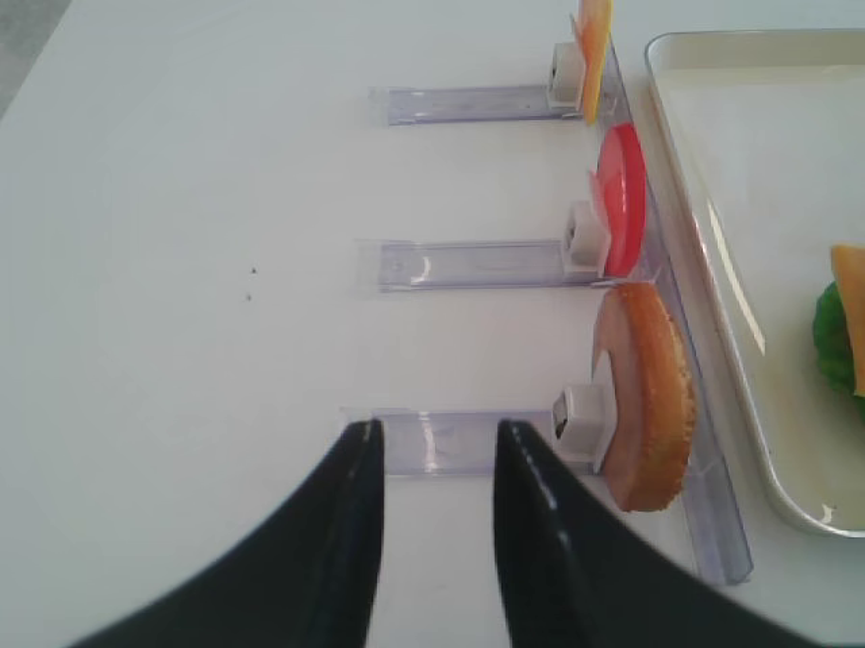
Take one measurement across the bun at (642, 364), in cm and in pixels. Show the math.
Actual size ≈ 8.1 cm
Opposite edges: (637, 283), (653, 509)
Size in pixels = √((653 - 637)² + (509 - 283)²) = 227 px
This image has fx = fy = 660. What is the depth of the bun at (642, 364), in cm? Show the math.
Distance from the camera = focal length × actual size / size in pixels = 660 × 8.1 / 227 = 23.6 cm
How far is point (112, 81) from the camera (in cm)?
49.9
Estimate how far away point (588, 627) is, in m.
0.061
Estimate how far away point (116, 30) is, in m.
0.536
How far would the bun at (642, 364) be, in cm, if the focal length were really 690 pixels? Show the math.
Distance from the camera = focal length × actual size / size in pixels = 690 × 8.1 / 227 = 24.6 cm
